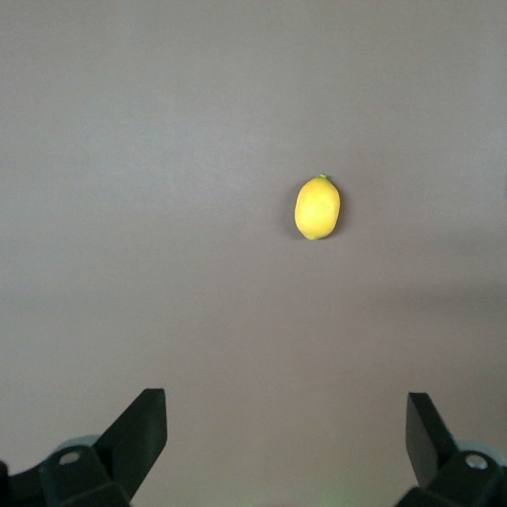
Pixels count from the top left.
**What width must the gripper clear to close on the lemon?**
6.0 cm

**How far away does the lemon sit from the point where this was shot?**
56.3 cm

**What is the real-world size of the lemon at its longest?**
8.6 cm

